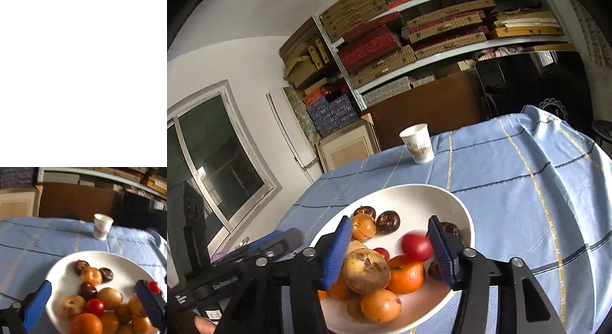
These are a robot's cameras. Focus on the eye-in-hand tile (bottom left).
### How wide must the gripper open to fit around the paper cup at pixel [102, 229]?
6.5 cm

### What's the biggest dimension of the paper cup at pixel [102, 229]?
10.6 cm

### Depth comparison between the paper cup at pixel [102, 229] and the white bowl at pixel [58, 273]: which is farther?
the paper cup

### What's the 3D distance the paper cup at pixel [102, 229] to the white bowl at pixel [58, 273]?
25.6 cm

